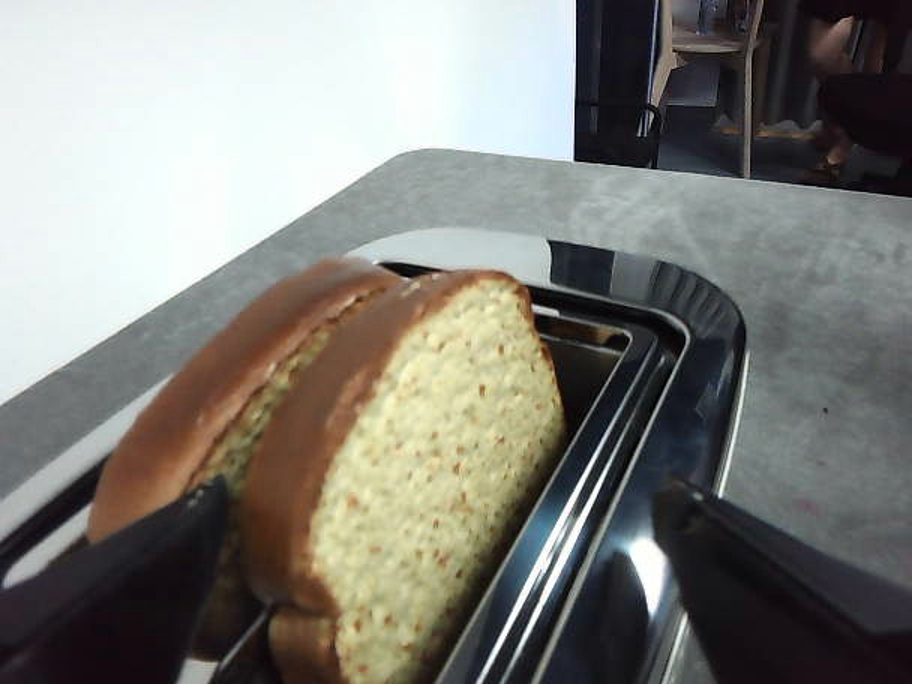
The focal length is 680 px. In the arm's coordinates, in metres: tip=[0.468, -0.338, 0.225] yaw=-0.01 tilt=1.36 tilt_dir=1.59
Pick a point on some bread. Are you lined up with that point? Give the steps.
Bread: at (447, 449)
Where the gripper would land if it went straight down: (459, 596)
Error right in the picture ≈ 0.000 m
Error up in the picture ≈ 0.023 m
Picture right, in the arm's axes = (cos(yaw), sin(yaw)) = (cos(-0.01), sin(-0.01)) = (1.000, -0.010)
Picture up, in the arm's axes = (-sin(yaw), cos(yaw)) = (0.010, 1.000)
Move = error right * picture right + error up * picture up = 0.000 * (1.000, -0.010) + 0.023 * (0.010, 1.000) = (0.000, 0.023) m
New position = tip + move = (0.468, -0.338) + (0.000, 0.023) = (0.468, -0.315) m
Length of the move = sqrt(0.000^2 + 0.023^2) = 0.023 m
Lined up (within 0.02 m)? 0.023 >= 0.02, so no
